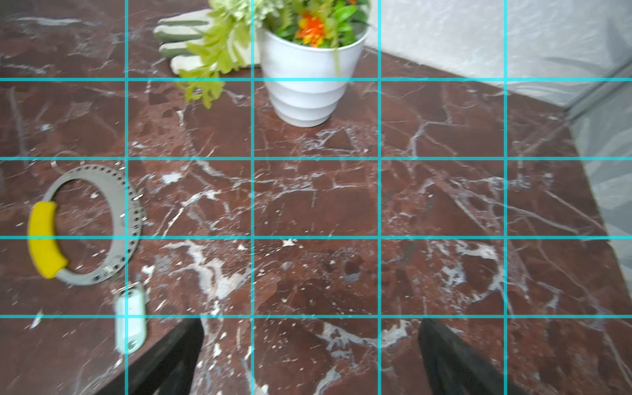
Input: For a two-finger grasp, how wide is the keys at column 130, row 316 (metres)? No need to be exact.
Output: 0.03 metres
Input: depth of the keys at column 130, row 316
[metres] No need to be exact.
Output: 0.20 metres
